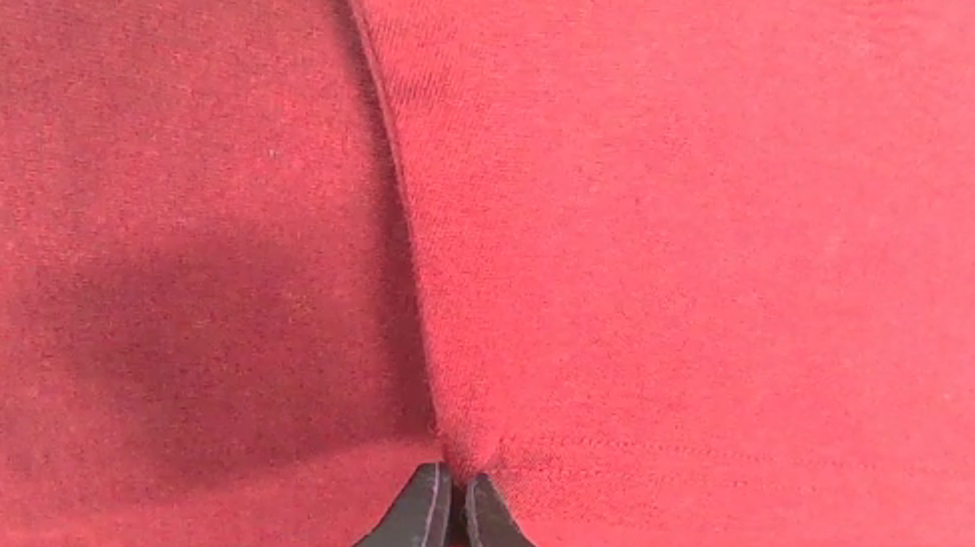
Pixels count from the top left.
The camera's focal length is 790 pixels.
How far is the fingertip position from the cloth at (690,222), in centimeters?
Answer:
7.0
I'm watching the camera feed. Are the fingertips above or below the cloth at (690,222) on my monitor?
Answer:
below
